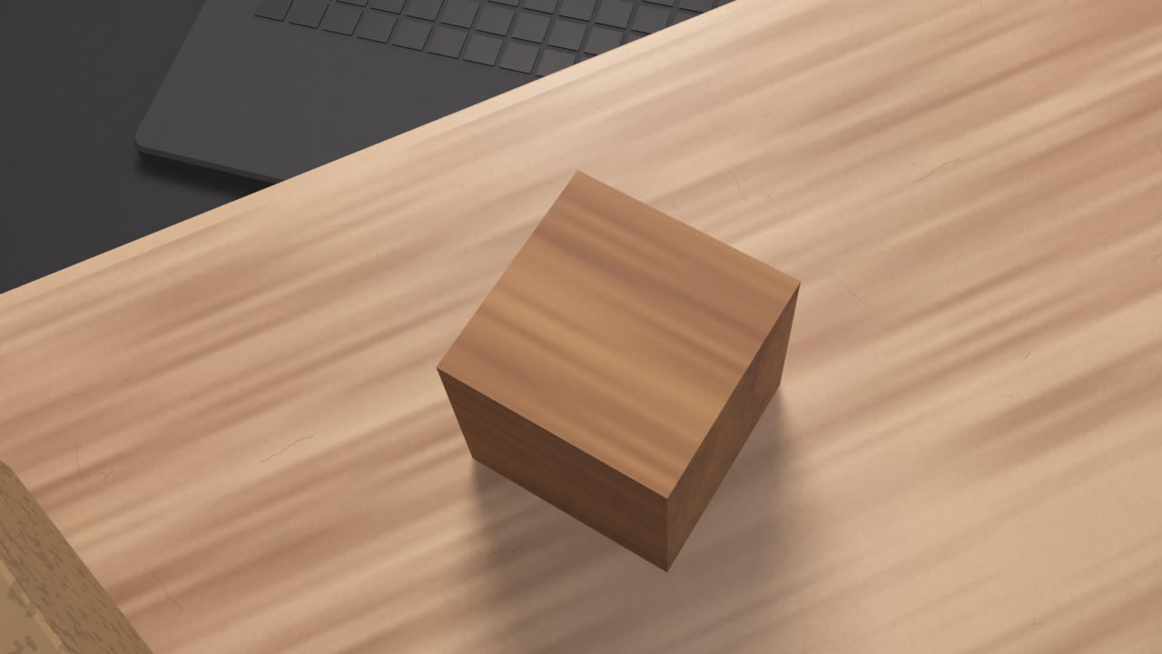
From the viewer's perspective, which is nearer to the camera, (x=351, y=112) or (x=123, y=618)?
(x=123, y=618)

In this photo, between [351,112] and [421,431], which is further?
[351,112]

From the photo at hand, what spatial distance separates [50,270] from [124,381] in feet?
1.359

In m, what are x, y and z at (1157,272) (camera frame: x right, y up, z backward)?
(0.106, 0.010, -0.237)

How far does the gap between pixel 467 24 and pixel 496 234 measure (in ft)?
1.381

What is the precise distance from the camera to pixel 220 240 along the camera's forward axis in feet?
0.829

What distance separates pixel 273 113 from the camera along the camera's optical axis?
631mm

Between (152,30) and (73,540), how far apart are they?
508 mm

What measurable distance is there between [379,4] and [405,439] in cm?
46.7

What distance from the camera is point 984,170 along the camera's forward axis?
0.249 metres

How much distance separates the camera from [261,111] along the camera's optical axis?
24.89 inches

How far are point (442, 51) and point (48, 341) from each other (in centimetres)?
42.0

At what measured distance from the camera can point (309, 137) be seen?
0.624 m

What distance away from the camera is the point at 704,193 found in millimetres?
251

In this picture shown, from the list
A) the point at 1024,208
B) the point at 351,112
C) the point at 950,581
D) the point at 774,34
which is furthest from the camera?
the point at 351,112

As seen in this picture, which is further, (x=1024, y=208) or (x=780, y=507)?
(x=1024, y=208)

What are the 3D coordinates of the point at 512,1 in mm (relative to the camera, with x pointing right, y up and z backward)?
(-35, 165, -651)

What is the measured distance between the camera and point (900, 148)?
0.252m

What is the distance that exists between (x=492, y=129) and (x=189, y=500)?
0.093 m

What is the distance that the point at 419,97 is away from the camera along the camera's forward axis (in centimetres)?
63.0

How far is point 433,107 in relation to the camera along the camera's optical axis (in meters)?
0.627

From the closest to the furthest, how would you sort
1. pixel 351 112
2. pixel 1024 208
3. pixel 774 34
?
pixel 1024 208 < pixel 774 34 < pixel 351 112

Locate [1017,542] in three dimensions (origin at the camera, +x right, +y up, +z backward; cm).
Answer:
(7.4, -3.6, -21.7)
